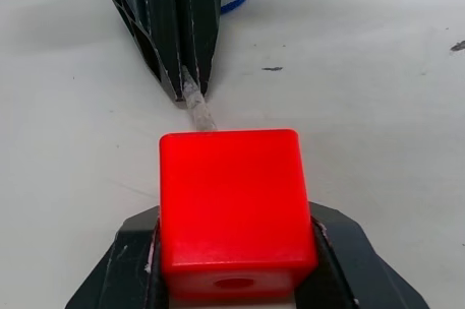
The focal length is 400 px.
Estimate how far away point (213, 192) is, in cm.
7.7
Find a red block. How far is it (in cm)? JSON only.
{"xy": [236, 209], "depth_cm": 7.5}
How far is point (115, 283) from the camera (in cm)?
6.7
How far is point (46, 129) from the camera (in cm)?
12.1
